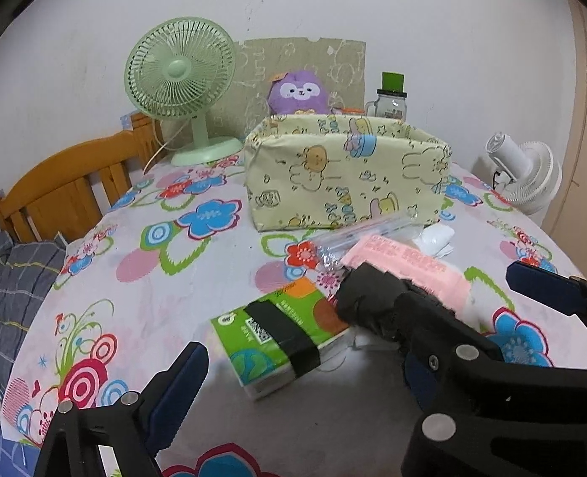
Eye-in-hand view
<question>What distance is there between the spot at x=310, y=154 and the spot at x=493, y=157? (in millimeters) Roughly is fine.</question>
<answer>approx. 726 mm</answer>
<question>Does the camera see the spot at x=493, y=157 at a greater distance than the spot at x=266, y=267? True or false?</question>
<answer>true</answer>
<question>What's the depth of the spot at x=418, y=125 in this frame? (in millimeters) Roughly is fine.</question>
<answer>approx. 669 mm</answer>
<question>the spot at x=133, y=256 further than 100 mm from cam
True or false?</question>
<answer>true</answer>
